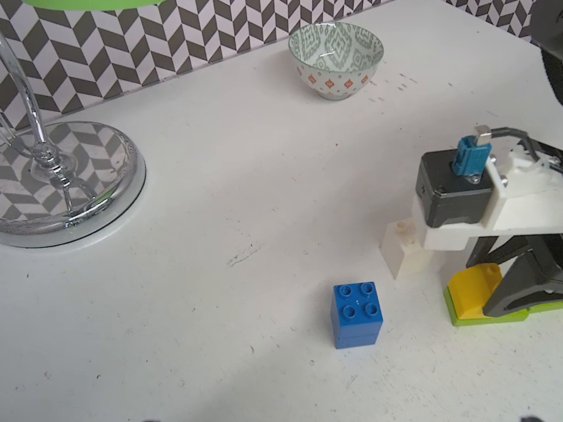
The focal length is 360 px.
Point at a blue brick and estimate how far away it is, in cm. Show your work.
Position in the image: (356, 317)
Edges: (331, 317), (380, 310)
Span in pixels = sqrt((380 - 331)^2 + (317 - 310)^2) = 49 px
Physical span: about 3.5 cm
Depth = focal length * physical span / span in pixels = 360 * 3.5 / 49 = 25.7 cm
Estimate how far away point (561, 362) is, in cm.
28.2
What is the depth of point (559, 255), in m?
0.210
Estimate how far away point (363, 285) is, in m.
0.267
